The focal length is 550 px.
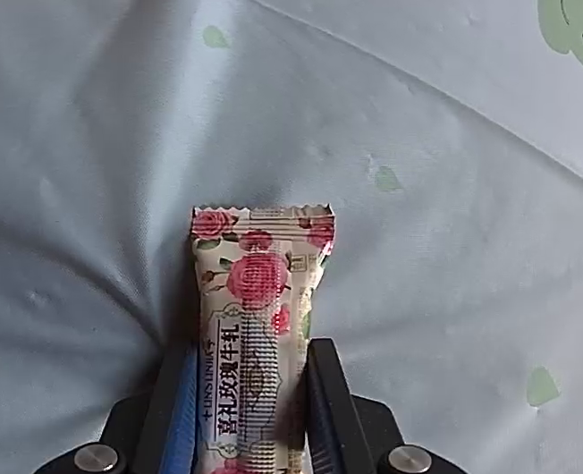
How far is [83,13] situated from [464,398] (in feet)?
0.481

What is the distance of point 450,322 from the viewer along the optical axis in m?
0.140

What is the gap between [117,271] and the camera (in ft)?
0.398

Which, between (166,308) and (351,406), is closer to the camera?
(351,406)

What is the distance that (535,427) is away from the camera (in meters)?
0.139

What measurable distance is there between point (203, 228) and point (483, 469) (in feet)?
0.316

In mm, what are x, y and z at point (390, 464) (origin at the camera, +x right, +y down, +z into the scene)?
(16, 35, 78)

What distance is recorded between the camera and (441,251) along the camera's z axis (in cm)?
14.5

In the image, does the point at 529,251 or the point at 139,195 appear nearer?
the point at 139,195

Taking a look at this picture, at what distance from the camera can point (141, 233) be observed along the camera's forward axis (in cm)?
12.5

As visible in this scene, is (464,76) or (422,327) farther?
(464,76)

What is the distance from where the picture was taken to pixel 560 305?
15.2 centimetres

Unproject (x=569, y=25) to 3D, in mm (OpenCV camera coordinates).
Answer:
(113, -82, 188)

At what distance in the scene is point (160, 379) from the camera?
0.101 m

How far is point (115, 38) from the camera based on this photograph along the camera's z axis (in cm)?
13.6

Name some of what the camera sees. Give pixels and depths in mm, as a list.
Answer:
- small rose-print candy packet (260,282): 119 mm

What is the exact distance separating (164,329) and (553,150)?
134mm

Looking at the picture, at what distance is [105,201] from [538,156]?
132 mm
